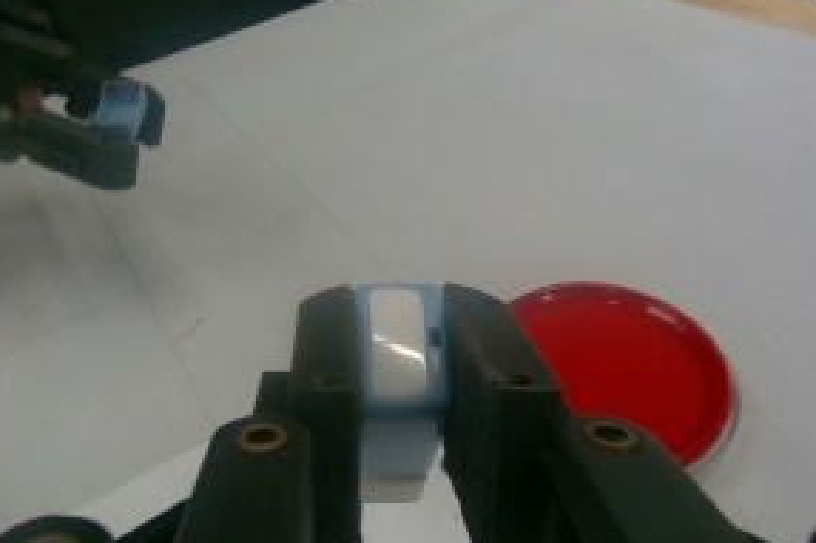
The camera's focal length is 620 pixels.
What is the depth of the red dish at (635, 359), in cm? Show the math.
Physical span: about 7.2 cm
Opposite edges: (513, 305), (731, 410)
Apparent span = sqrt((731 - 513)^2 + (410 - 305)^2) = 242 px
Distance = focal length * physical span / apparent span = 620 * 7.2 / 242 = 18.4 cm
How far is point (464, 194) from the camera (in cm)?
29.2
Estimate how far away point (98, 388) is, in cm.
24.0
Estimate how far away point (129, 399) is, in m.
0.233
